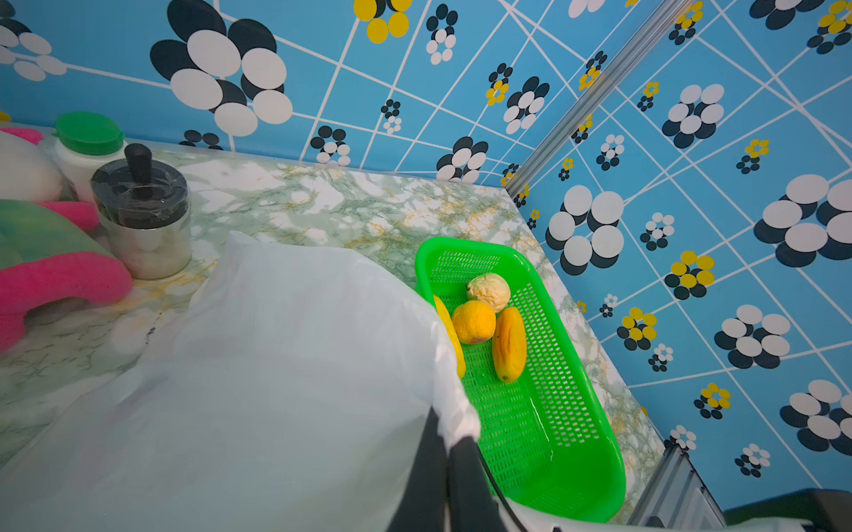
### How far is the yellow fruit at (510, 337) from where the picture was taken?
0.501 m

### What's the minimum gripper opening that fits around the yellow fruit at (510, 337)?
0.056 m

